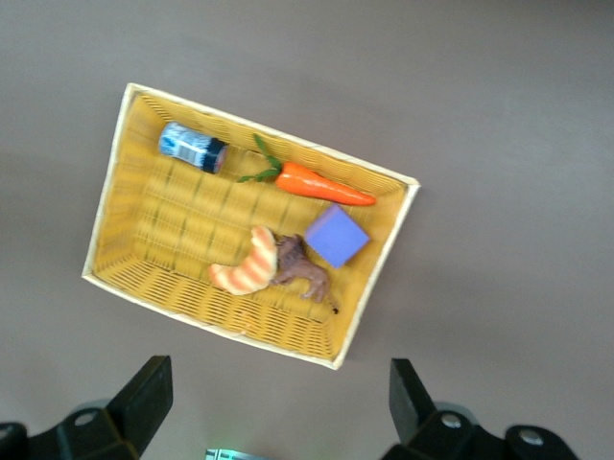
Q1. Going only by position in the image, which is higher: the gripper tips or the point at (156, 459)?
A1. the gripper tips

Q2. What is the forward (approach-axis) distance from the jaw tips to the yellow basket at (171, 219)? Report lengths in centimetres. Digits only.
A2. 40

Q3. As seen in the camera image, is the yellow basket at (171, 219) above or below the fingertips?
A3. above

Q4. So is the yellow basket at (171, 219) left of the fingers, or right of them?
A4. left

